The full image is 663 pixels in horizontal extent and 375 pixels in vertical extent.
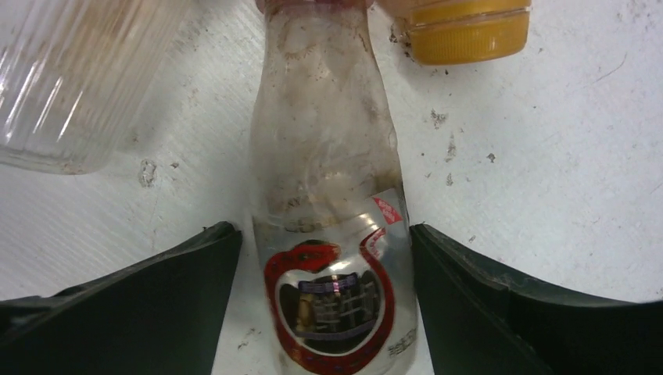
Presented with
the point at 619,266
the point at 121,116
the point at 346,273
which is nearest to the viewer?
the point at 346,273

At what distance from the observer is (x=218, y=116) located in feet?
0.458

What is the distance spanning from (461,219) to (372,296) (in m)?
0.075

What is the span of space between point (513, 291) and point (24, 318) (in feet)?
0.283

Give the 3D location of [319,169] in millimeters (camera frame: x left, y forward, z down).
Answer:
(3, 111, -6)

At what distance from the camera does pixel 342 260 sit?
0.358ft

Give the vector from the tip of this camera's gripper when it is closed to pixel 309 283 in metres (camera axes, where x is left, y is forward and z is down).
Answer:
(0.003, -0.040, 0.013)

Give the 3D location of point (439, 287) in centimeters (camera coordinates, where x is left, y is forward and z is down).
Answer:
(-3.5, 10.8, 3.2)

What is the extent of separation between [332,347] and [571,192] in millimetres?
142

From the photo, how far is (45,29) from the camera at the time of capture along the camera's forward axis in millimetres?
121

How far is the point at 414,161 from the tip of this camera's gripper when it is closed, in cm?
5.2

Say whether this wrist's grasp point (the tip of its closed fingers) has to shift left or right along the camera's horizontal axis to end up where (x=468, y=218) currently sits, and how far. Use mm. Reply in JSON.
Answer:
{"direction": "right", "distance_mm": 71}

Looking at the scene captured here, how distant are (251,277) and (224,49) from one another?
0.100m

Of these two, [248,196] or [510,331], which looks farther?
[248,196]

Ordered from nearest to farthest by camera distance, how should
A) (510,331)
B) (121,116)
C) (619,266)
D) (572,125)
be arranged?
(510,331) → (121,116) → (572,125) → (619,266)

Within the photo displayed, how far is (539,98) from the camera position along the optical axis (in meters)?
0.155

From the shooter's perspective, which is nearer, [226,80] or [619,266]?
[226,80]

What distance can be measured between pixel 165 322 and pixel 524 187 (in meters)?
0.161

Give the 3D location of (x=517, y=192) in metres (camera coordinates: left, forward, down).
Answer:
(-0.092, 0.164, 0.003)

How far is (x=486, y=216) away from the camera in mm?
165

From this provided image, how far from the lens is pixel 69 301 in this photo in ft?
0.204

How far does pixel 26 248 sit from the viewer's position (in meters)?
0.142

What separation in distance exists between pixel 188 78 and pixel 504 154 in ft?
0.471

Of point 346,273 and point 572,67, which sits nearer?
point 346,273

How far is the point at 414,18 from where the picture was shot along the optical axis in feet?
0.356

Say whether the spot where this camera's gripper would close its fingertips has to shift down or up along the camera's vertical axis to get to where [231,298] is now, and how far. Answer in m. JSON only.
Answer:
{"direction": "down", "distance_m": 0.034}

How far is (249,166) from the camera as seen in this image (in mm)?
146
